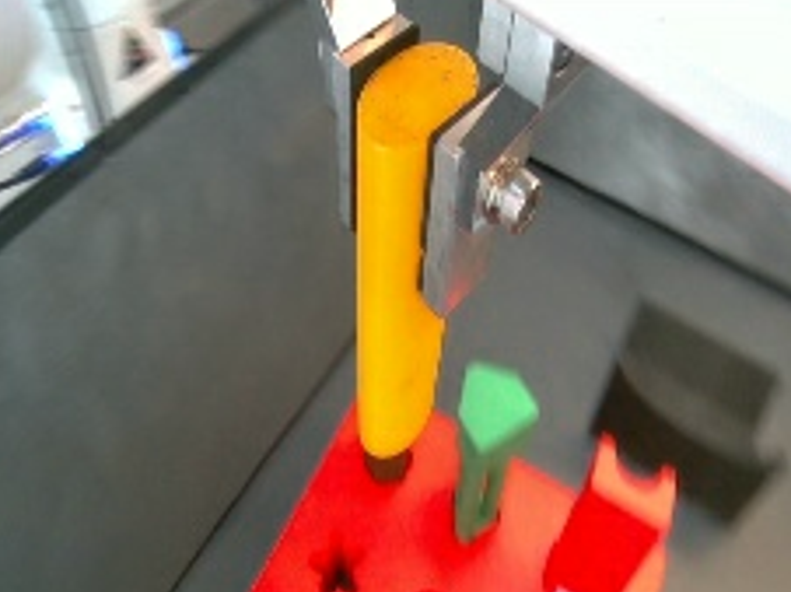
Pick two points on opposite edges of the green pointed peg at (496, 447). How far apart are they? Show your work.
True size ~ 9.2 cm
Edge pixels: (494, 517), (500, 367)
Apparent size = sqrt((500 - 494)**2 + (517 - 367)**2) = 150 px
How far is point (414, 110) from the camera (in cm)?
12.4
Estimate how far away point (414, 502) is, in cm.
38.3
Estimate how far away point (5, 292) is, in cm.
34.3
